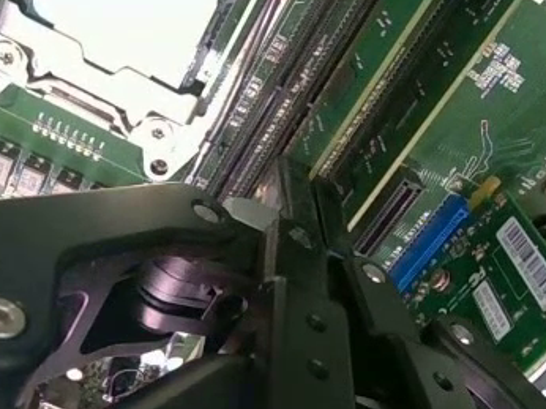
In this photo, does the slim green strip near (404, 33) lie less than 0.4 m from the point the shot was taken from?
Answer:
Yes
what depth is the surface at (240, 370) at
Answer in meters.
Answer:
Maybe 0.088 m.
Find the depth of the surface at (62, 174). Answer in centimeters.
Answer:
About 19.2 cm from the camera.
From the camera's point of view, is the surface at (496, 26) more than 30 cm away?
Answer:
No
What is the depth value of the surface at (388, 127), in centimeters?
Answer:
The depth is 17.1 cm.
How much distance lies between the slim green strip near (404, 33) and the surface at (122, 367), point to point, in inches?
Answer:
It's about 6.0 in.
